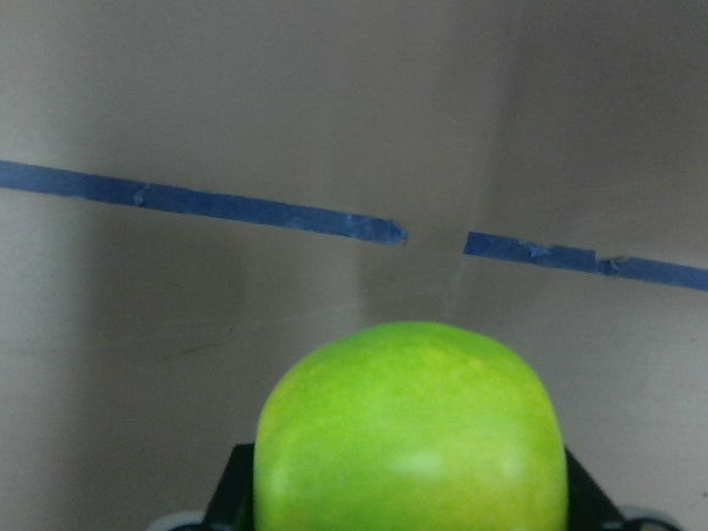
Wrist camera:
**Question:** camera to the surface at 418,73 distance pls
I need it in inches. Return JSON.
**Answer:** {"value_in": 8.6}

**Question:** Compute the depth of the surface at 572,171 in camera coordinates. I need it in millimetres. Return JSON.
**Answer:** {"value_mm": 235}

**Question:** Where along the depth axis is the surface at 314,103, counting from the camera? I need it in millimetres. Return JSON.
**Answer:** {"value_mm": 216}

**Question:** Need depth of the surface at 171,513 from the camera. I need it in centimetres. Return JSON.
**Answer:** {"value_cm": 25.0}

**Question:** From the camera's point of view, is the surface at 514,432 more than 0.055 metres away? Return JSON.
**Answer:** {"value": true}

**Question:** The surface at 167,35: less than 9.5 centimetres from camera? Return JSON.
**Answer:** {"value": false}

